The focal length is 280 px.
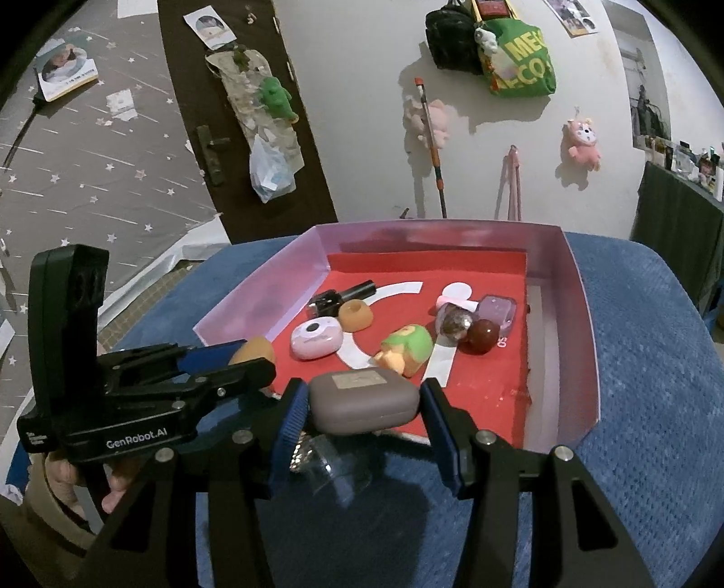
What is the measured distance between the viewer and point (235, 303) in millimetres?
277

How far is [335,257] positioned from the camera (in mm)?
371

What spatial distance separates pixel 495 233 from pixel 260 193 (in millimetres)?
1036

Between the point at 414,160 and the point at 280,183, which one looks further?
the point at 414,160

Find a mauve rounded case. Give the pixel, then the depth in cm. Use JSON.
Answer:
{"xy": [364, 399], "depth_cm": 10.7}

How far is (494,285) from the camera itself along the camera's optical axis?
27.4cm

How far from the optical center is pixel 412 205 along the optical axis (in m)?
1.44

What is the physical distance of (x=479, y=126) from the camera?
1002 mm

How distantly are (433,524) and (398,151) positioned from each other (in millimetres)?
1497

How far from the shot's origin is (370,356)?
25.1 centimetres

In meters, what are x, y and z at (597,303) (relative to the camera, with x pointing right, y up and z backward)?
(0.252, 0.012, -0.218)

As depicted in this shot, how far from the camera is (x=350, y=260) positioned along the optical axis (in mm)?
362

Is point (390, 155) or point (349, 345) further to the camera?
point (390, 155)

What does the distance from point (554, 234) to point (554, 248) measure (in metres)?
0.02

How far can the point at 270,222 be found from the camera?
1160 mm

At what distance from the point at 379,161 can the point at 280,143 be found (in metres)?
0.54

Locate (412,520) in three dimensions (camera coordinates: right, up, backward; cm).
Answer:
(3.0, -12.6, -13.2)

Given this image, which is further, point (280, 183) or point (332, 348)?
point (280, 183)
